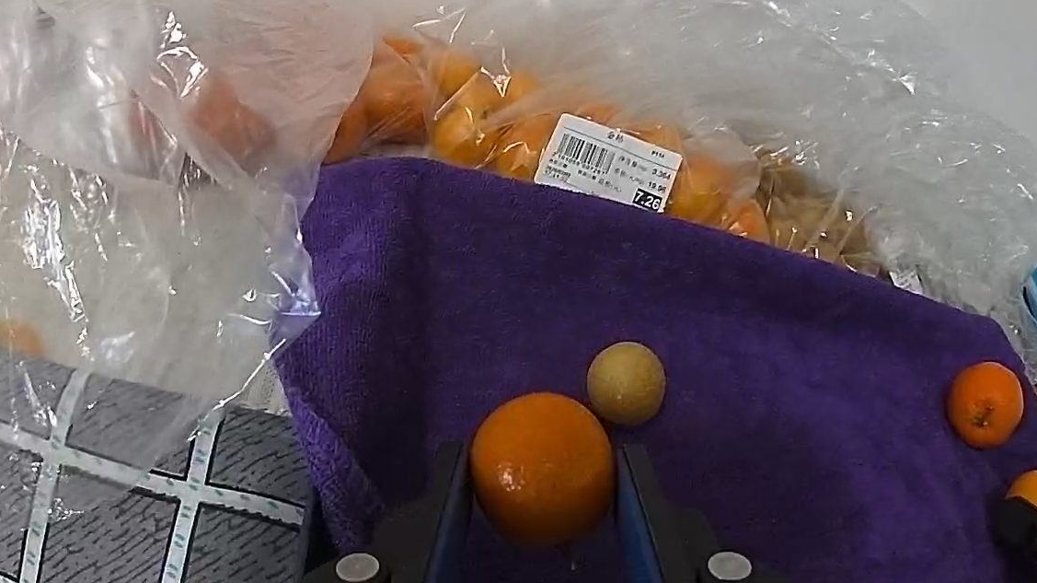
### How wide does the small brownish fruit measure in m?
0.024 metres

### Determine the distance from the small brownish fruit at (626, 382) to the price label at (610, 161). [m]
0.116 metres

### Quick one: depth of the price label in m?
0.238 metres

